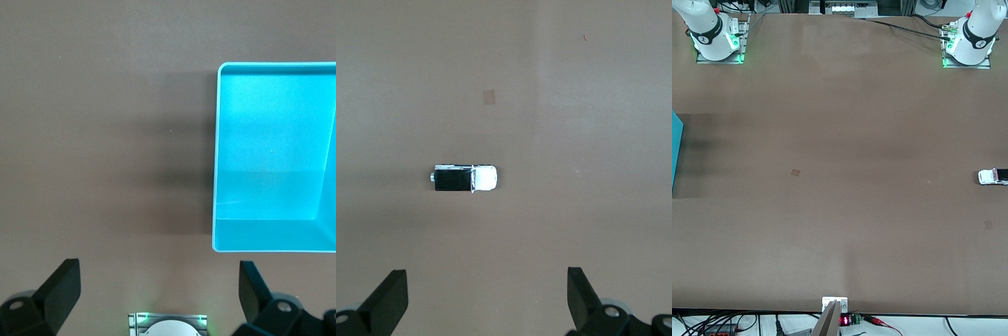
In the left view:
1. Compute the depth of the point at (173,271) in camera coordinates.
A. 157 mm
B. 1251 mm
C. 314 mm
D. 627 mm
D. 627 mm
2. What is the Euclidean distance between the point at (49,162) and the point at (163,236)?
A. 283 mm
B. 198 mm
A. 283 mm
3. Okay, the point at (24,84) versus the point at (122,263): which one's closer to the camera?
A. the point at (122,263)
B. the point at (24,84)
B. the point at (24,84)
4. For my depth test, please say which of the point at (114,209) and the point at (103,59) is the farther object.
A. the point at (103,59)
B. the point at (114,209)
B. the point at (114,209)
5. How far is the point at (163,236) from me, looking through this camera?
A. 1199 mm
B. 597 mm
B. 597 mm
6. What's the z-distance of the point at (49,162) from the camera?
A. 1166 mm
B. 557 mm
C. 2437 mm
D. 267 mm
B. 557 mm
